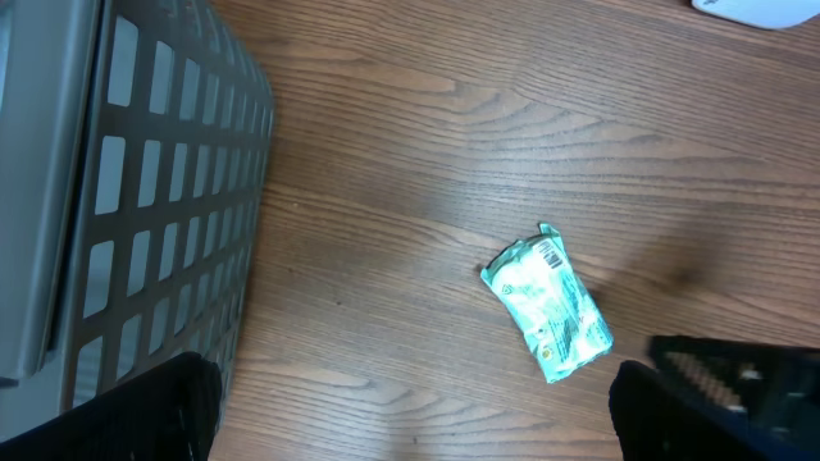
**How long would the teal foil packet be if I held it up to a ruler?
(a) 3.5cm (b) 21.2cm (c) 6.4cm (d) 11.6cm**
(d)

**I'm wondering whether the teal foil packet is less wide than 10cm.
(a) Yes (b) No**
(a)

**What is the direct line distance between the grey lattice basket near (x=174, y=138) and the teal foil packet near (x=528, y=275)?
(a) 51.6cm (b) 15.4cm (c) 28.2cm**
(c)

